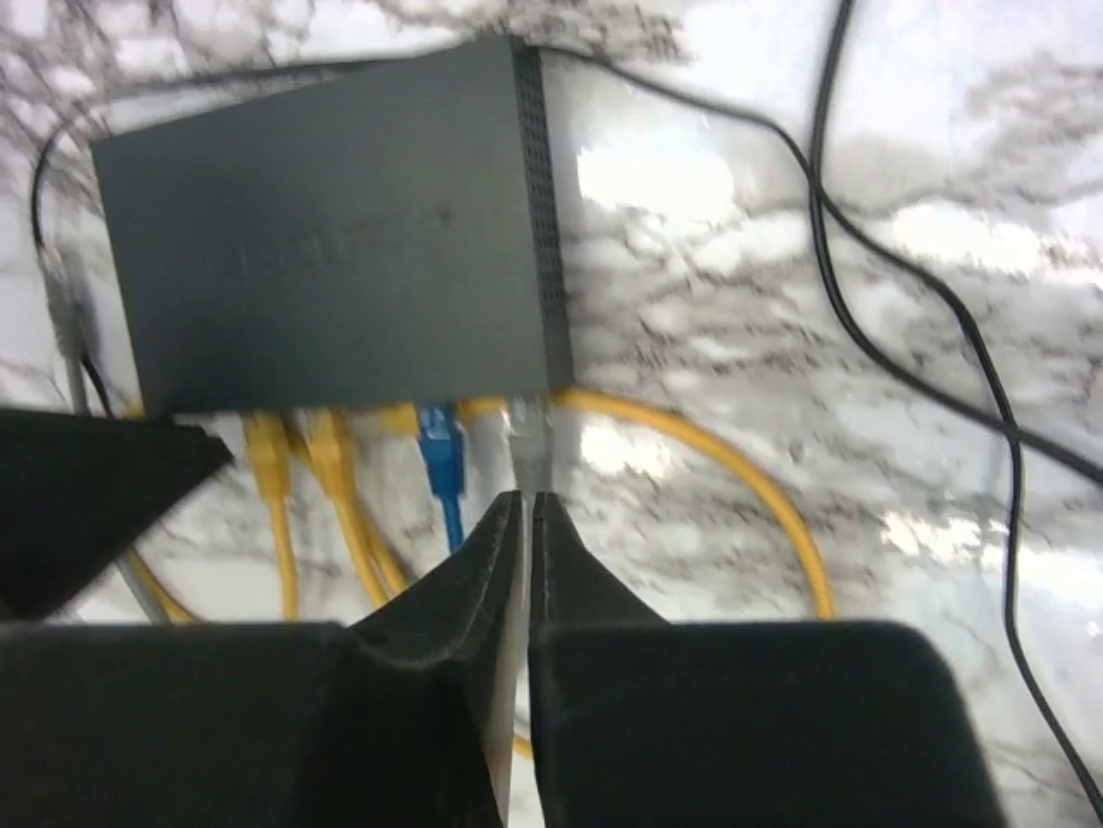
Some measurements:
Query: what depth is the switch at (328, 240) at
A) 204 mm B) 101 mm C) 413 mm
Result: A)
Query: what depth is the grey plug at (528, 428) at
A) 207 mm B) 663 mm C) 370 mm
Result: A)
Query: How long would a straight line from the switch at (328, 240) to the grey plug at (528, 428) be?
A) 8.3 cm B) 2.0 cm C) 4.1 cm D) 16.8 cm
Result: A)
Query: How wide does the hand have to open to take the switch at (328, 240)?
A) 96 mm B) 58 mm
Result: A)
